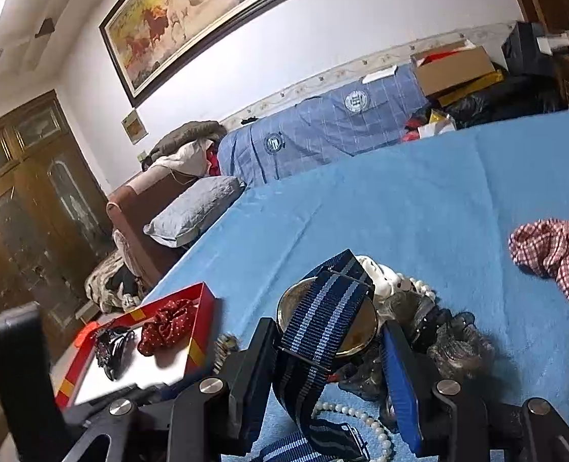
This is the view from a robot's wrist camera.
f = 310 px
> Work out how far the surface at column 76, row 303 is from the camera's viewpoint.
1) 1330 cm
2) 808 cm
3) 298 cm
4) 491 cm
3)
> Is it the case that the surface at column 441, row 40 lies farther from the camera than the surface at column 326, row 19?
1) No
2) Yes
1)
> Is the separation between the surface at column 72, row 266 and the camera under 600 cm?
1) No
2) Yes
2)
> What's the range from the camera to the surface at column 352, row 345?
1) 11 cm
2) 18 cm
1)
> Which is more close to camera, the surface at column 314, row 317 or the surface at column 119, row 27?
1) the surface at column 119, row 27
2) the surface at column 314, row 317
2)
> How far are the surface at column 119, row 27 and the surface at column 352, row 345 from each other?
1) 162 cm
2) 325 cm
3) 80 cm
2)
